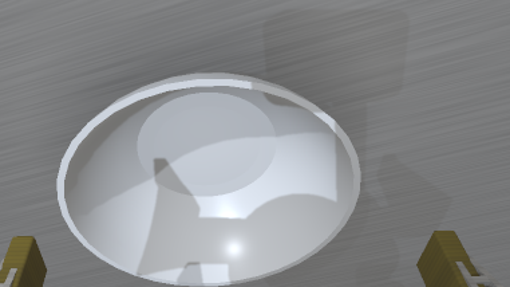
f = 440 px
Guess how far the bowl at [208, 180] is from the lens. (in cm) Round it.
around 24 cm

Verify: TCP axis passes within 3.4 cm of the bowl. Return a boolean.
false

